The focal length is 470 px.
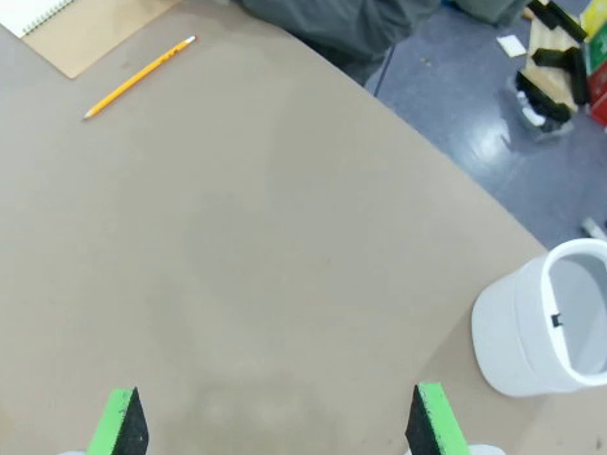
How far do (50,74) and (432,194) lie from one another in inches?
19.87

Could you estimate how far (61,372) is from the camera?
0.406 meters

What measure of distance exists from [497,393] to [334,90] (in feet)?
1.325

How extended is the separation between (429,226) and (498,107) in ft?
4.964

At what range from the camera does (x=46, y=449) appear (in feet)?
1.231

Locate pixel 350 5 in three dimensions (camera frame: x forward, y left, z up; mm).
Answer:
(573, -63, 292)

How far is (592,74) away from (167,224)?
2.210 meters

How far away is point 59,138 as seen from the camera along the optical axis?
50.1 cm

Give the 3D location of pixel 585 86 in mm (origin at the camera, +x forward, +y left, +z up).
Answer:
(1804, -1269, 656)

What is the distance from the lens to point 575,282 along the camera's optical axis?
0.443m

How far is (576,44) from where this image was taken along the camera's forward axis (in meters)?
2.030

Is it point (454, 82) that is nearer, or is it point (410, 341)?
point (410, 341)

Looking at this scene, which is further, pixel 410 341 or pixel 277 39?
pixel 277 39

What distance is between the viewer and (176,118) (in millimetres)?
529

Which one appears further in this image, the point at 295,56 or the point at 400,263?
the point at 295,56

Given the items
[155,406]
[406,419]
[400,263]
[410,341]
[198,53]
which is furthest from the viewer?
[198,53]

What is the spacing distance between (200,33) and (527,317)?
0.516m

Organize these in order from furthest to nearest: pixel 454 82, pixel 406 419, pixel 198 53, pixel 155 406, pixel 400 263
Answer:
pixel 454 82, pixel 198 53, pixel 400 263, pixel 406 419, pixel 155 406

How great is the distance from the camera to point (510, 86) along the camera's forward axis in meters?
1.850

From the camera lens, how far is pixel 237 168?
20.25 inches

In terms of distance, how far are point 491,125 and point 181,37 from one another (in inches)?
58.49

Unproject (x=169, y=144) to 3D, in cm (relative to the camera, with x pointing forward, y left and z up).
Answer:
(51.5, 15.0, 9.5)

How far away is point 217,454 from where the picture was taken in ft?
1.316
